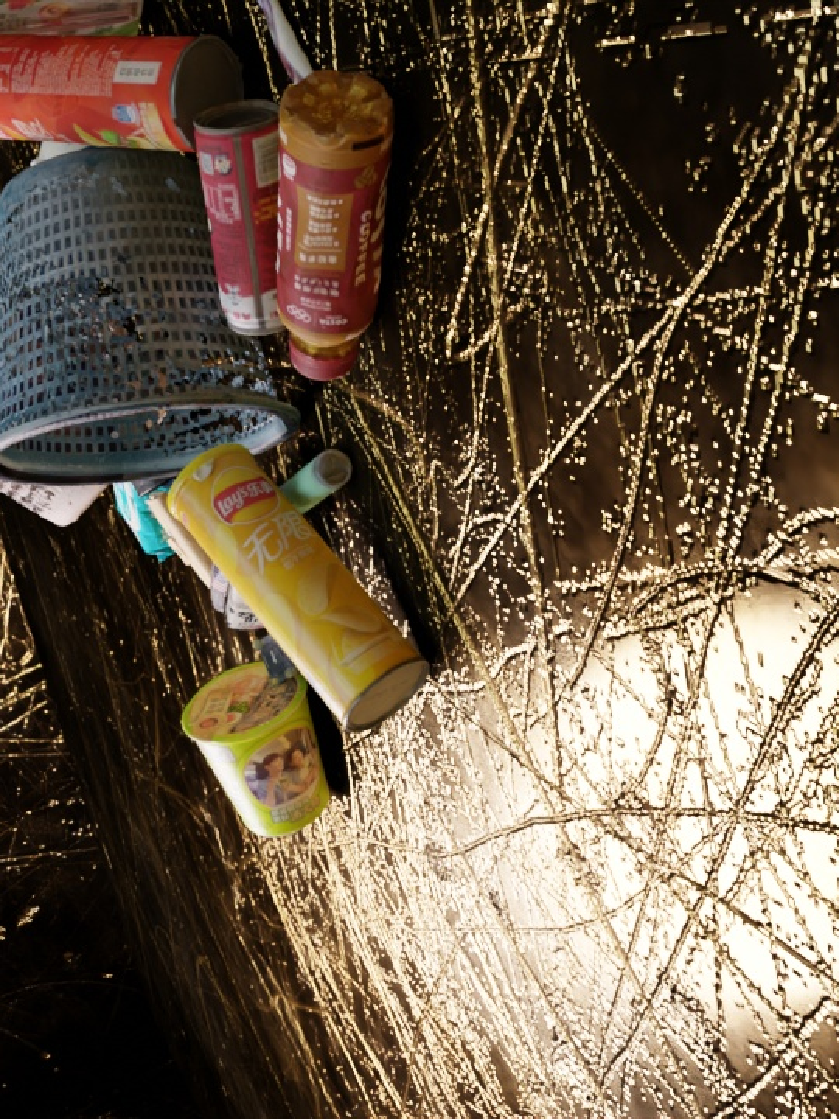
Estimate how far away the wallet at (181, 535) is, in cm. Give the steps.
Opposite edges: (149, 494), (211, 587)
Physical span ≈ 10.6 cm
Apparent span = √((211 - 149)² + (587 - 494)²) = 112 px
Focal length ≈ 1430 px
Distance from the camera = focal length × physical span / apparent span = 1430 × 10.6 / 112 = 135.3 cm
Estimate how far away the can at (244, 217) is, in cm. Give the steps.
Opposite edges: (235, 102), (241, 333)
Physical span ≈ 14.2 cm
Apparent span = √((241 - 235)² + (333 - 102)²) = 231 px
Distance from the camera = focal length × physical span / apparent span = 1430 × 14.2 / 231 = 87.9 cm
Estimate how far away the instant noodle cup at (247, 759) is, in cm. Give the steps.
Opposite edges: (222, 672), (316, 818)
Physical span ≈ 15.0 cm
Apparent span = √((316 - 222)² + (818 - 672)²) = 174 px
Distance from the camera = focal length × physical span / apparent span = 1430 × 15.0 / 174 = 123.3 cm
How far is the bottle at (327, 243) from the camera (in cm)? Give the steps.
Opposite edges: (331, 69), (327, 380)
Physical span ≈ 16.7 cm
Apparent span = √((331 - 327)² + (380 - 69)²) = 311 px
Distance from the camera = focal length × physical span / apparent span = 1430 × 16.7 / 311 = 76.8 cm
